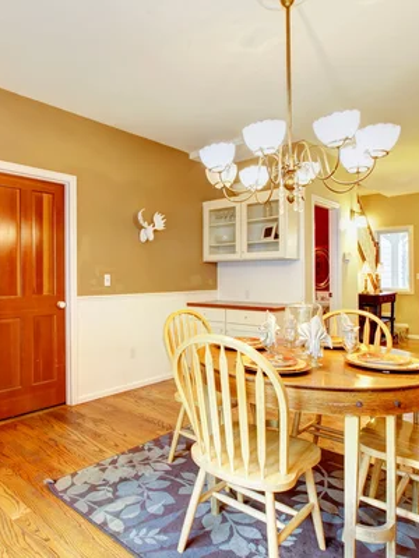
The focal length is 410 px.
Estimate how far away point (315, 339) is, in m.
1.835
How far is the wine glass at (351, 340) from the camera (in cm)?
200.6
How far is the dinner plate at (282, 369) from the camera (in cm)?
169.0
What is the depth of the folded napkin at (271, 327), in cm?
195.0
